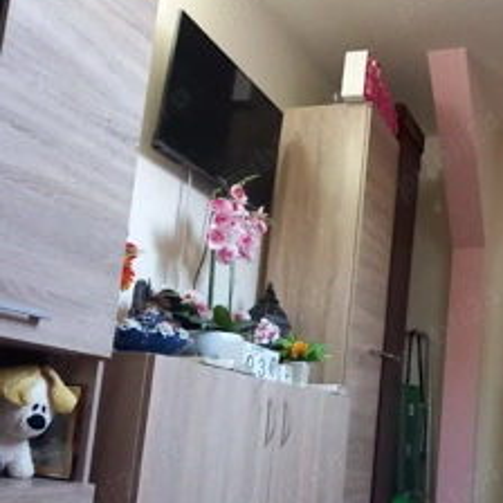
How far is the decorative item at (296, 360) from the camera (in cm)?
238.0
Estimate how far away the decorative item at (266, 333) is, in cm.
230.9
